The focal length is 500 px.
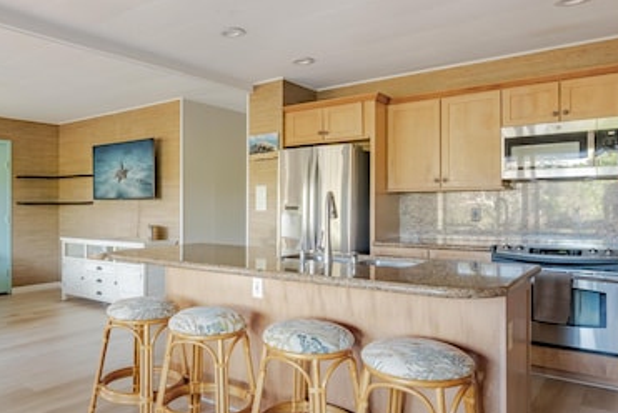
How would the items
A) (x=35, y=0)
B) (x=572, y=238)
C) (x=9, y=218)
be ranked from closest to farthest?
(x=35, y=0) < (x=572, y=238) < (x=9, y=218)

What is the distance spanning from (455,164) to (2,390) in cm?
372

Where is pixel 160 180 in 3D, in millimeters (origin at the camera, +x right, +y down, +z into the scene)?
(-1800, -310, 5804)

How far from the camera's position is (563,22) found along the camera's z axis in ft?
11.9

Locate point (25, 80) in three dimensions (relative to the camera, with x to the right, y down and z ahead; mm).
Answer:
(-2725, -1213, 4459)

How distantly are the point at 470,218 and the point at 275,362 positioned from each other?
250 centimetres

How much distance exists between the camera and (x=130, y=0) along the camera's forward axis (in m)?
2.84

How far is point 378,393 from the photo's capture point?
238 centimetres

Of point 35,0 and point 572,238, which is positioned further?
point 572,238

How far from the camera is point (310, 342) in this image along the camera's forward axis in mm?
2072

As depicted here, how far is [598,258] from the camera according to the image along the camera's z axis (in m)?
3.53

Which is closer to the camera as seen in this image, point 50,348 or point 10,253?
point 50,348

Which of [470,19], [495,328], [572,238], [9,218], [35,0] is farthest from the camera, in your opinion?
[9,218]

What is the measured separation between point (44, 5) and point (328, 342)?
2.55 metres

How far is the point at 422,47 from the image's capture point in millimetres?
3993

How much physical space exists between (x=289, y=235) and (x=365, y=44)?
1.74 meters

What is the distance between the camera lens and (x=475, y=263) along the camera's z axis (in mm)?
2588

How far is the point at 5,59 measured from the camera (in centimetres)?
377

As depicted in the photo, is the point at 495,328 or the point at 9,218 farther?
the point at 9,218

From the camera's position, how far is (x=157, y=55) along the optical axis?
387 cm

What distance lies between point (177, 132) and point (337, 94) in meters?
1.91

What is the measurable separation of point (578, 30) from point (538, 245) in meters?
1.56

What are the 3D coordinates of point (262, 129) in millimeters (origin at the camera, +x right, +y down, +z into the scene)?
(-477, -752, 4857)
